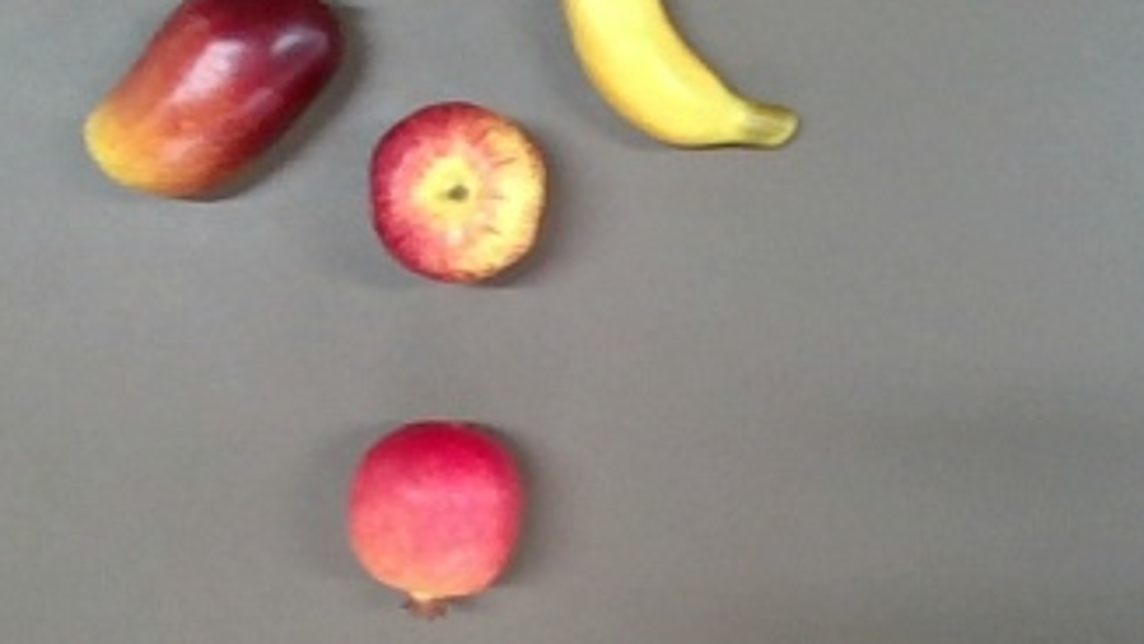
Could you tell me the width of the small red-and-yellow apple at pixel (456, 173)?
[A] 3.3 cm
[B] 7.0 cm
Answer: B
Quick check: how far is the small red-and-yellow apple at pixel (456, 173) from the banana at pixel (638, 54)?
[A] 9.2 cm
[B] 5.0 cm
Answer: A
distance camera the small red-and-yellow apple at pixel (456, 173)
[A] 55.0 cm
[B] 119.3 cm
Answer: A
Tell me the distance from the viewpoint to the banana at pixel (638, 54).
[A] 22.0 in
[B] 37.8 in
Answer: A
